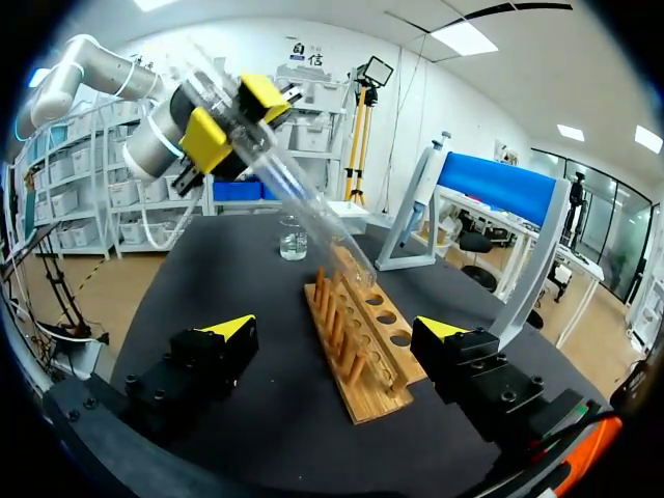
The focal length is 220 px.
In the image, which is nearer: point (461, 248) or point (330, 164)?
point (461, 248)

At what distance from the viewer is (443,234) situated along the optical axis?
6.933ft

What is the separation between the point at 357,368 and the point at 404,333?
0.056 m

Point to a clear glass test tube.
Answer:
[311, 213]

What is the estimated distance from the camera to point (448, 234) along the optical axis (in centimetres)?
252.5

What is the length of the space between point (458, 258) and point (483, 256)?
2.091 ft

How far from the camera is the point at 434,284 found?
0.425 metres

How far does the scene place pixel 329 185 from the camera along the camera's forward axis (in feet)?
7.554

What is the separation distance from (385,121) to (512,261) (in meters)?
2.074

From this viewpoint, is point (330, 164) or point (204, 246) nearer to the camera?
point (204, 246)

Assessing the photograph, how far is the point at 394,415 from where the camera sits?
0.174 m

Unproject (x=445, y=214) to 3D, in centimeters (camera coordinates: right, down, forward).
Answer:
(169.1, -43.6, 308.2)

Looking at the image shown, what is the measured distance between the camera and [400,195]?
2.825 m

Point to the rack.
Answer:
[363, 348]

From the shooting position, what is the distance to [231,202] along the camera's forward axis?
1.641 meters

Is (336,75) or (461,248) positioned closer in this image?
(461,248)

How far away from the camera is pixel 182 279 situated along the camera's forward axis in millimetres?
340

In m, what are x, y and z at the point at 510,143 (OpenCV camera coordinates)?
(3.744, -2.118, 3.214)

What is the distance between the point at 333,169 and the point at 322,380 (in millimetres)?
2234
